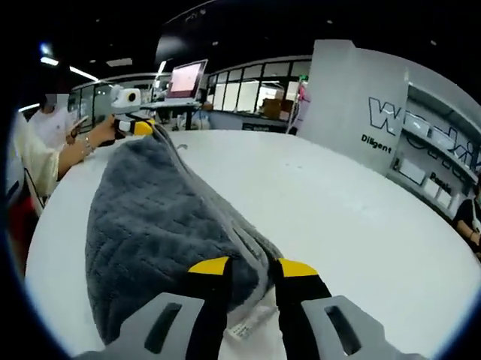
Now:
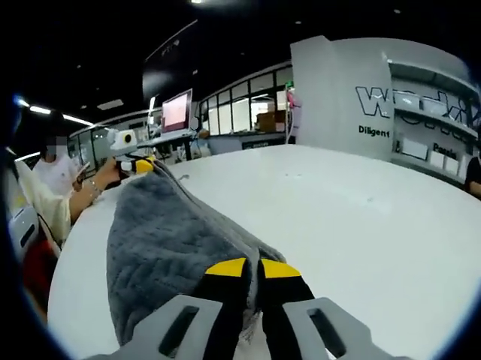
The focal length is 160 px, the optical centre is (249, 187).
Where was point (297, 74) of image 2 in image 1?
[314, 70]
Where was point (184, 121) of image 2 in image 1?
[192, 90]
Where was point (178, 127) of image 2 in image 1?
[184, 95]
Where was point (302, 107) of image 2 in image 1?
[311, 103]
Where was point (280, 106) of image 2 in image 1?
[289, 96]
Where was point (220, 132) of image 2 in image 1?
[223, 108]
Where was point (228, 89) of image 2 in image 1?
[240, 68]
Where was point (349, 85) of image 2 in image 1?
[362, 94]
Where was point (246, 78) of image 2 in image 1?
[262, 61]
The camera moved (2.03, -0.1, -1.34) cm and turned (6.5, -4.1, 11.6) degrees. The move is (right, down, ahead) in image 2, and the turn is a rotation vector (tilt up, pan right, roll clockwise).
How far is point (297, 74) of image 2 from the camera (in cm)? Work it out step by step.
Same point in image 1: (314, 70)
Lens distortion: too large to triangulate
Depth ≈ 216.2 cm
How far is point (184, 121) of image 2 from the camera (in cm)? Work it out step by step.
Same point in image 1: (192, 90)
Lens distortion: too large to triangulate
Depth ≈ 74.6 cm
